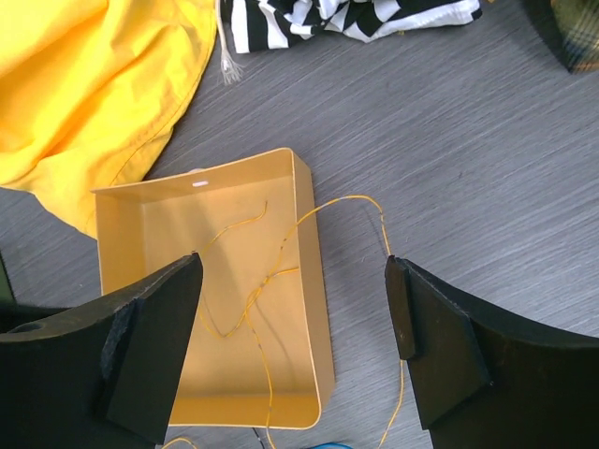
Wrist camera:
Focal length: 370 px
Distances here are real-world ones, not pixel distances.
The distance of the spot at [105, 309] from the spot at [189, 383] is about 29 centimetres.
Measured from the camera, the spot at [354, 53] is 32 centimetres away.
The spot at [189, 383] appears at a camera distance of 34 centimetres.
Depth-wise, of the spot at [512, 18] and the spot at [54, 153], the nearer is the spot at [512, 18].
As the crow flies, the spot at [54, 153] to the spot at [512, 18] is 43 centimetres.
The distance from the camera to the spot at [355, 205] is 31 centimetres.
